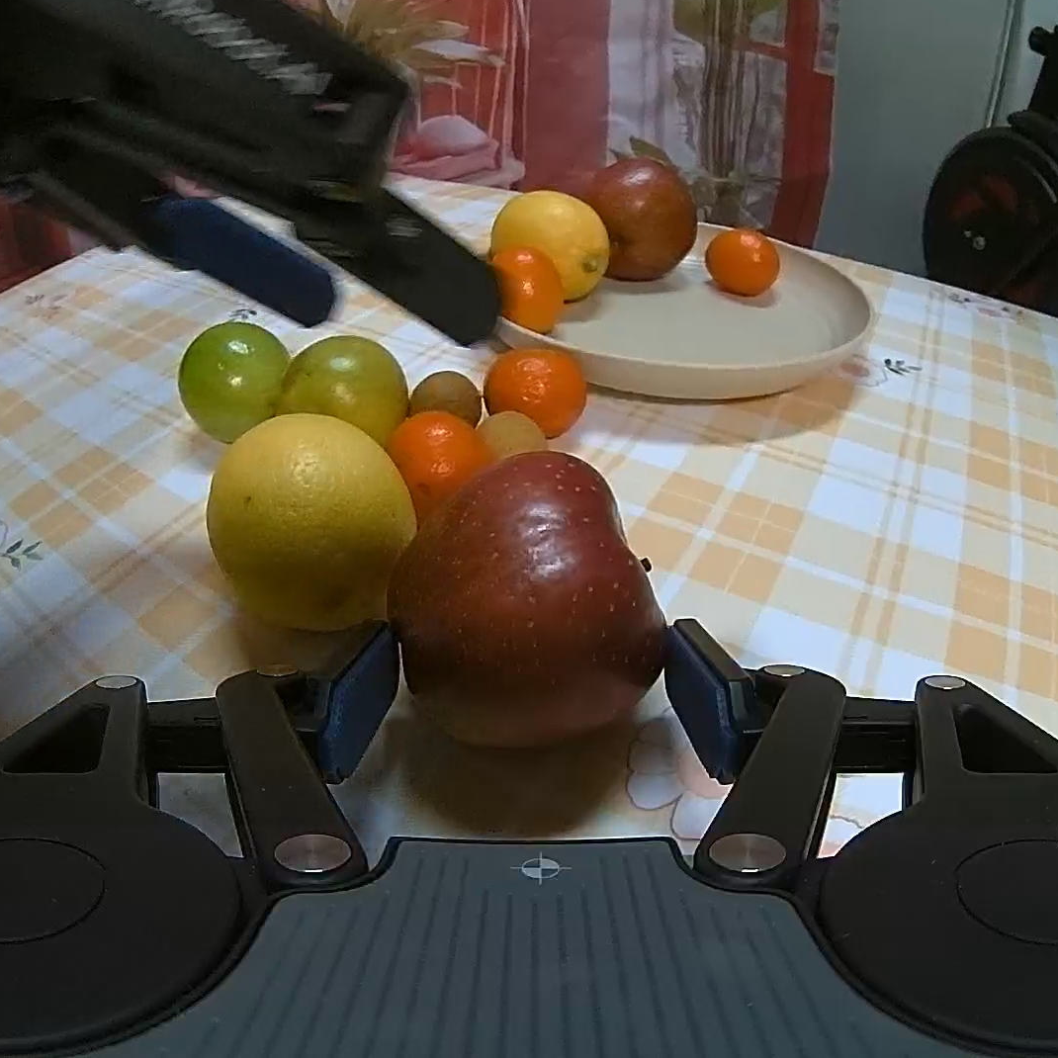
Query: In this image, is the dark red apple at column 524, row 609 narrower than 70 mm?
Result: yes
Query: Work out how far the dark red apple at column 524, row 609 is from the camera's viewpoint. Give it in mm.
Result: It's 115 mm away.
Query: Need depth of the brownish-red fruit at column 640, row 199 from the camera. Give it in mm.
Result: Approximately 360 mm.
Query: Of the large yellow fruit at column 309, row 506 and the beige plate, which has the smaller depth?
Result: It's the large yellow fruit.
